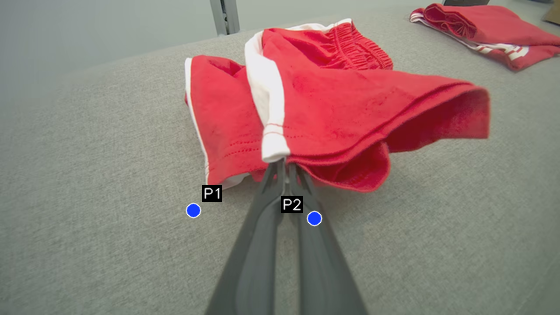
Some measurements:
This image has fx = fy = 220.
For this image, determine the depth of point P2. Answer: about 68 mm
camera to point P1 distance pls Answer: about 143 mm
